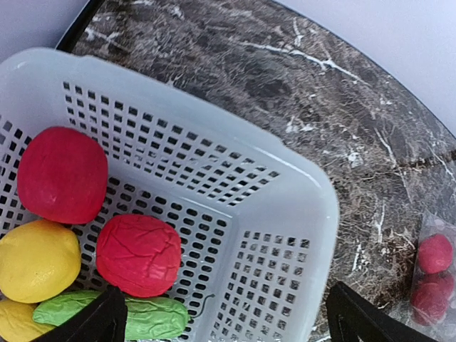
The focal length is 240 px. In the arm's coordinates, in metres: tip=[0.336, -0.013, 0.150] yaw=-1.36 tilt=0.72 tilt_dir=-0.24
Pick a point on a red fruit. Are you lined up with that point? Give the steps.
Red fruit: at (138, 247)
Going straight down, the gripper lands at: (175, 259)
Gap right in the image ≈ -0.036 m
Gap up in the image ≈ 0.018 m
Image right, in the arm's axes = (cos(yaw), sin(yaw)) = (cos(-1.36), sin(-1.36)) = (0.209, -0.978)
Image up, in the arm's axes = (-sin(yaw), cos(yaw)) = (0.978, 0.209)
Move = gap right · image right + gap up · image up = -0.036 · (0.209, -0.978) + 0.018 · (0.978, 0.209) = (0.010, 0.039) m
Goal = tip + move = (0.336, -0.013) + (0.010, 0.039) = (0.346, 0.026) m
Distance to move = √(0.010² + 0.039²) = 0.040 m
Lined up (within 0.02 m)? 0.040 ≥ 0.02, so no
